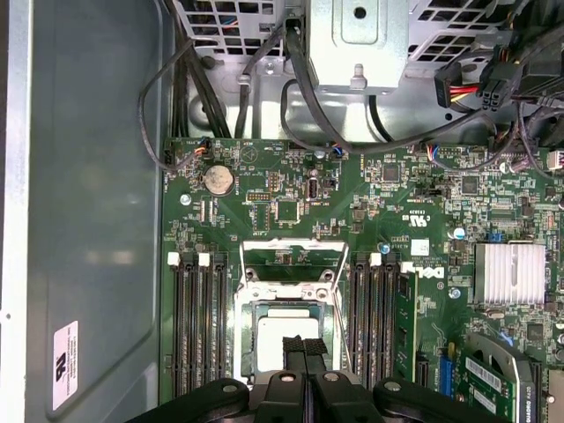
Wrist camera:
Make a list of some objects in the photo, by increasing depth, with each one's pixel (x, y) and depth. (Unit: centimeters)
black power connector: [499, 80], 16.3 cm
black cable: [528, 51], 16.9 cm
black cable: [284, 100], 21.0 cm
black power connector: [450, 75], 21.0 cm
black cable: [277, 36], 21.9 cm
black cable: [175, 57], 22.8 cm
black RAM slot: [219, 261], 23.7 cm
black cable: [523, 128], 24.0 cm
black RAM slot: [206, 273], 24.3 cm
silver metal heatsink: [507, 273], 24.4 cm
black RAM slot: [179, 371], 24.4 cm
black RAM slot: [193, 292], 24.4 cm
black RAM slot: [422, 371], 24.6 cm
black RAM slot: [387, 282], 24.6 cm
black RAM slot: [372, 280], 24.7 cm
green computer motherboard: [451, 284], 25.2 cm
black cable: [372, 100], 25.7 cm

